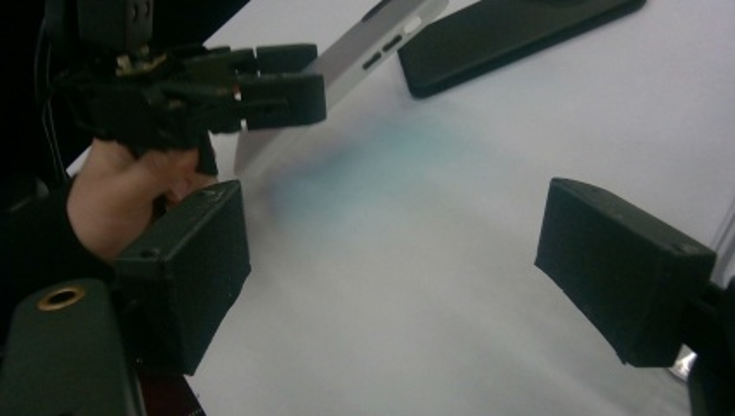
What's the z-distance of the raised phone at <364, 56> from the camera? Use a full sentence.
The raised phone at <364, 56> has a depth from the camera of 0.186 meters.
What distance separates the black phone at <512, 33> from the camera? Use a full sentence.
The black phone at <512, 33> is at a depth of 0.264 meters.
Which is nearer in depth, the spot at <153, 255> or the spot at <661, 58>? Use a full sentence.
In the comparison between the spot at <153, 255> and the spot at <661, 58>, the closer to the camera is the spot at <153, 255>.
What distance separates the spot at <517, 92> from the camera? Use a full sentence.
Seen from the camera, the spot at <517, 92> lies at a depth of 0.246 meters.
